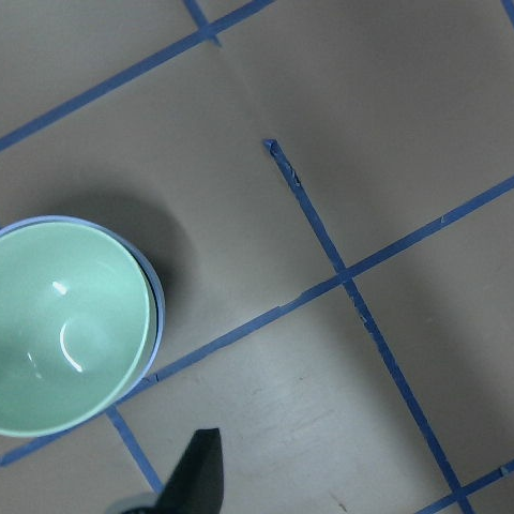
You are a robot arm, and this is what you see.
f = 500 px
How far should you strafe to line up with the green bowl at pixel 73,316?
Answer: 23.6 cm left.
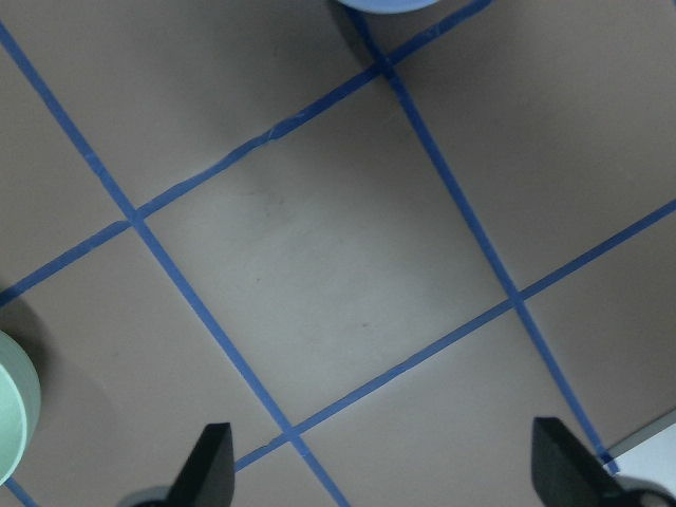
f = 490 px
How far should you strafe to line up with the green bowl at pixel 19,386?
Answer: 24.4 cm left.
